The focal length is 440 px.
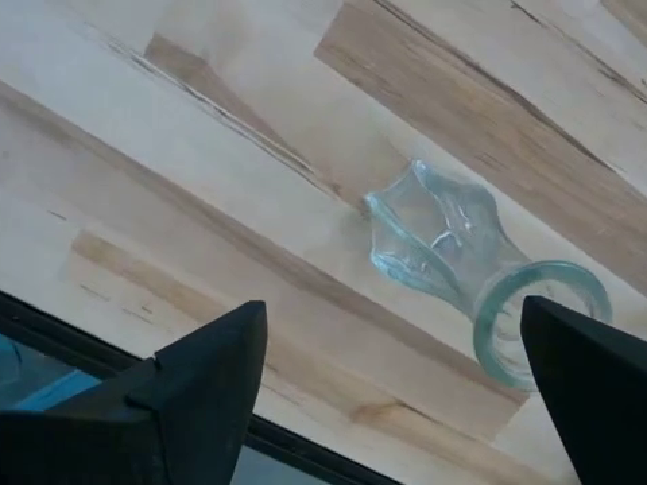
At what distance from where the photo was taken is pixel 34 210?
222 mm

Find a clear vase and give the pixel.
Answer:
(456,263)

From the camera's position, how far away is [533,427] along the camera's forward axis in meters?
0.271

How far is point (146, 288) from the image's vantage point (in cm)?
23.5

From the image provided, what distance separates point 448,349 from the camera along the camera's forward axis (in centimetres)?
25.2

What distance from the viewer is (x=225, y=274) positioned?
0.234m

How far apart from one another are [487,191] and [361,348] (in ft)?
0.364

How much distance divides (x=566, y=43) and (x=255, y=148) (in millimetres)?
163

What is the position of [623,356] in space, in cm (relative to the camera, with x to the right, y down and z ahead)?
(5.0, 1.9, 6.9)

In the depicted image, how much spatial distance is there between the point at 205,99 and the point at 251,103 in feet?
0.070

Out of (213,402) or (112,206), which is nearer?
(213,402)

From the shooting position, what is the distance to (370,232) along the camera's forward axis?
0.759ft

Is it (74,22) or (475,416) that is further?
(475,416)

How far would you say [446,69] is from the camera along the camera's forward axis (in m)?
0.210

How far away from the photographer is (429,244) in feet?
0.769

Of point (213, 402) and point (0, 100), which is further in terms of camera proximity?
point (0, 100)

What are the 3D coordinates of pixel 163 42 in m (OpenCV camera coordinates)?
(-0.072, -0.091, 0.204)

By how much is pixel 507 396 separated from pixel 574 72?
19.0 centimetres
